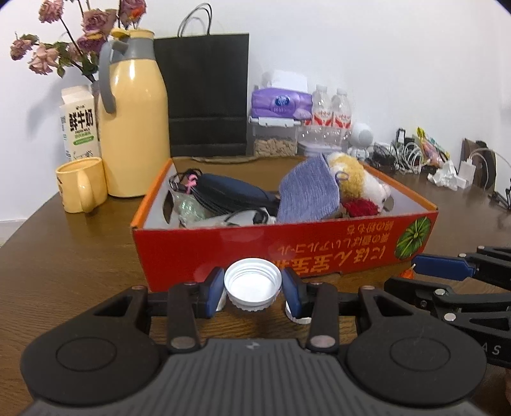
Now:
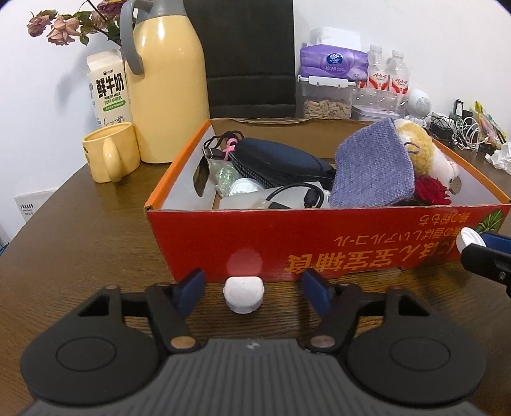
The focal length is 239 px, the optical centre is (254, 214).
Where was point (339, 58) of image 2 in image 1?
[286, 100]
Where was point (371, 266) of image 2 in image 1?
[312, 271]
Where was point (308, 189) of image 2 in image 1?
[256, 212]
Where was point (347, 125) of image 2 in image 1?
[291, 161]
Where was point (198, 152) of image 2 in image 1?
[164, 185]
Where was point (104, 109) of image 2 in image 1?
[74, 143]
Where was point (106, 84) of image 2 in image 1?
[78, 118]
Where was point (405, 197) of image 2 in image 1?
[332, 212]
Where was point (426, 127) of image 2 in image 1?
[369, 156]
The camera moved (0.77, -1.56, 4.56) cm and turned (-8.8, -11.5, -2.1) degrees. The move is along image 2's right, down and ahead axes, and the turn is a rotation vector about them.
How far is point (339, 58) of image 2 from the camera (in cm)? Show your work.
Match in image 1: (286, 100)
Lens distortion: too large to triangulate
Depth ~ 36.4 cm
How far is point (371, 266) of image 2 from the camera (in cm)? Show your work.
Match in image 1: (312, 271)
Lens distortion: too large to triangulate
Depth ~ 16.4 cm
